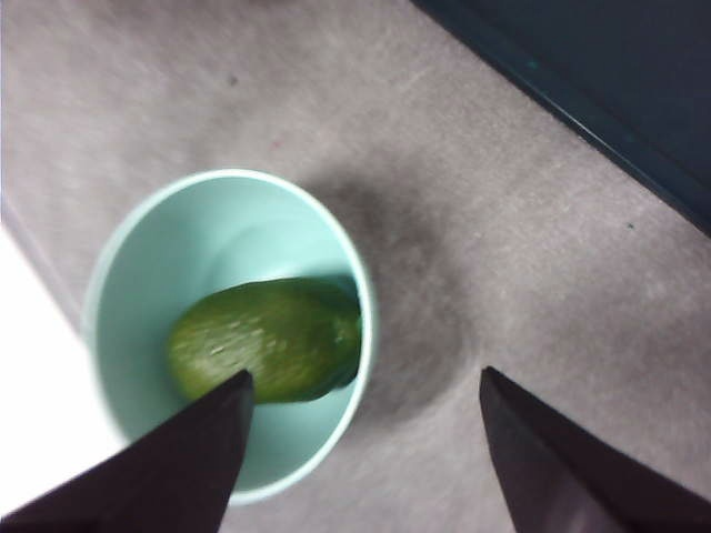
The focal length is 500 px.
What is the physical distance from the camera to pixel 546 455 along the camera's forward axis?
0.279ft

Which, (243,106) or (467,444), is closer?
(467,444)

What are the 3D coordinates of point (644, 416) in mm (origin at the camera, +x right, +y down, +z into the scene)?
(104, 56, 187)

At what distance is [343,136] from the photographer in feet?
0.77

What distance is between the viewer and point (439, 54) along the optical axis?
8.78 inches

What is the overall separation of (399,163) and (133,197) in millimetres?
147

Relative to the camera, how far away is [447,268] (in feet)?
0.70

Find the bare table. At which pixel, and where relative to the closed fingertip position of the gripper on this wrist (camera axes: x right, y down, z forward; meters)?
(467, 200), offset (0.043, -0.057, 0.090)

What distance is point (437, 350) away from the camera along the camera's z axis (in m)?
0.21

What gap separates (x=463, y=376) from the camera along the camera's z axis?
0.21 meters

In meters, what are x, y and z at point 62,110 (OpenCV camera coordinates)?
(-0.175, -0.090, 0.292)

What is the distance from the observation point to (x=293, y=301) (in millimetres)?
188

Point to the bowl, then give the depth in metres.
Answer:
(146, 245), 0.204 metres

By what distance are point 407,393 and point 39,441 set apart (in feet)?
0.69

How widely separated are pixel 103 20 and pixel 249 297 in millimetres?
208

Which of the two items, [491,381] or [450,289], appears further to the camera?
[450,289]

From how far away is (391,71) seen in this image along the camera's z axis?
0.23m

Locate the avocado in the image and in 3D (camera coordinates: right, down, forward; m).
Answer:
(268,339), at (-0.035, 0.027, 0.182)

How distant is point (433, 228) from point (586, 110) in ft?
0.24

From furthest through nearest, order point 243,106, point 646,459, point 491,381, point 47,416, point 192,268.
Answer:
point 47,416 > point 243,106 > point 192,268 > point 646,459 > point 491,381
